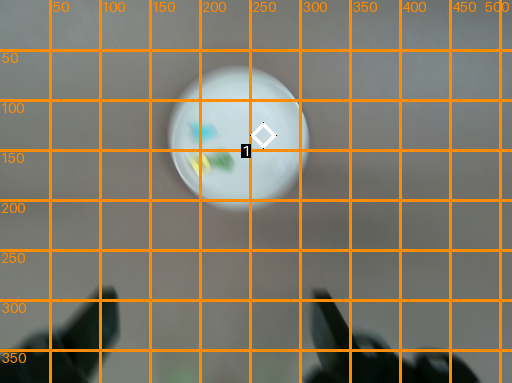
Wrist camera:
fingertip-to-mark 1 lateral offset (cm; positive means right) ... 4.9
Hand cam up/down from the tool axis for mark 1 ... up
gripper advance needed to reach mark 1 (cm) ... 34.7
